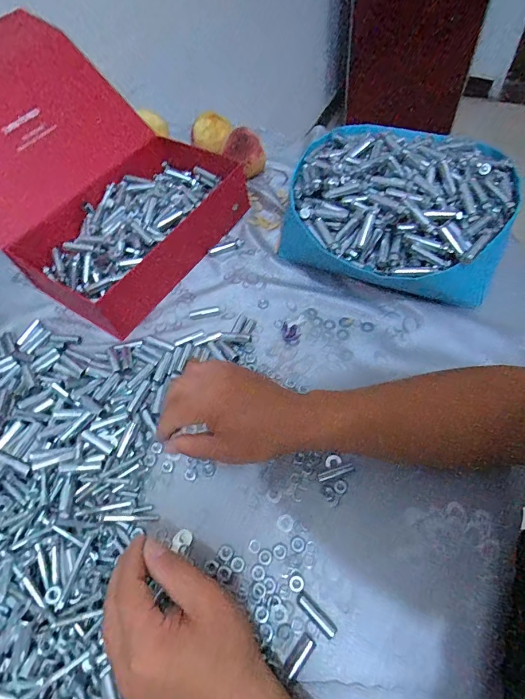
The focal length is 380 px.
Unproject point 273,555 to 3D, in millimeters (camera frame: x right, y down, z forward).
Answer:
(10, 194, 357)

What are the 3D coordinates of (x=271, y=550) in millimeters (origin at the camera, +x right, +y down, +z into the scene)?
(9, 192, 360)

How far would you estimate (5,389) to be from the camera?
45.7 cm

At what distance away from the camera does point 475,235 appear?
415 millimetres

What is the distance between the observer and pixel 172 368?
1.532ft

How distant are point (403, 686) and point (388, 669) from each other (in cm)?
1.4

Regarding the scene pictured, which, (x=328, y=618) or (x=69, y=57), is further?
(x=69, y=57)

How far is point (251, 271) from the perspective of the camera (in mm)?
542

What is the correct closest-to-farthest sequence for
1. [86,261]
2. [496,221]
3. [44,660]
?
[44,660] → [496,221] → [86,261]

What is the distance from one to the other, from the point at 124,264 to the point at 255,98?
0.488m

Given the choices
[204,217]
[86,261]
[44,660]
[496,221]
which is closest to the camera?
[44,660]

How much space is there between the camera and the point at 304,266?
0.544m

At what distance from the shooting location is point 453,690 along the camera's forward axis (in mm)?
296

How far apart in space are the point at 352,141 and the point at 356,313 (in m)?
0.256

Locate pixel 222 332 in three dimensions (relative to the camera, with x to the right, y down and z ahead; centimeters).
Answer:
(-5.1, -2.2, 48.8)

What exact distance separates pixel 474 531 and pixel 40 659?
15.17 inches

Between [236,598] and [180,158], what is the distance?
611 mm

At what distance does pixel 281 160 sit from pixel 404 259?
1.242ft

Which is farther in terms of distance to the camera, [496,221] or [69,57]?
[69,57]

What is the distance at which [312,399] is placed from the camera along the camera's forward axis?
0.347 m

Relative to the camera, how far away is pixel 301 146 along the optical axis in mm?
694

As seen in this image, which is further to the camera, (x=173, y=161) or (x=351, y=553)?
(x=173, y=161)

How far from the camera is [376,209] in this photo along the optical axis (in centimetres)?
42.9
